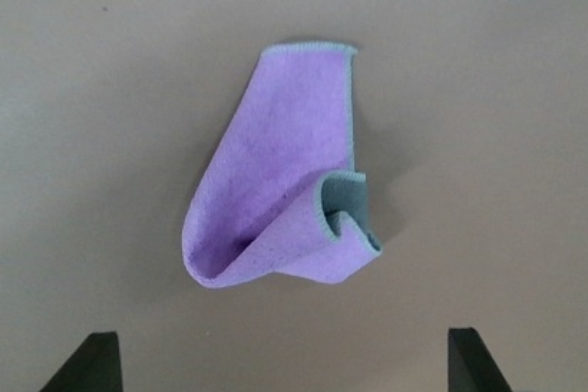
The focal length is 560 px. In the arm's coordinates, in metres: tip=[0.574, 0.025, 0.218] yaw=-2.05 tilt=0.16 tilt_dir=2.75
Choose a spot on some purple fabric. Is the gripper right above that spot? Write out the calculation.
Purple fabric: at (311, 224)
Going straight down, the gripper lands at: (298, 139)
Gap right in the image ≈ 0.009 m
Gap up in the image ≈ -0.034 m
Image right, in the arm's axes = (cos(yaw), sin(yaw)) = (cos(-2.05), sin(-2.05)) = (-0.461, -0.887)
Image up, in the arm's axes = (-sin(yaw), cos(yaw)) = (0.887, -0.461)
Move = gap right × image right + gap up × image up = 0.009 × (-0.461, -0.887) + (-0.034) × (0.887, -0.461) = (-0.034, 0.008) m
Target = tip + move = (0.574, 0.025) + (-0.034, 0.008) = (0.540, 0.033) m
Length of the move = √((-0.034)² + 0.008²) = 0.035 m
Lined up (within 0.02 m)? 0.035 ≥ 0.02, so no
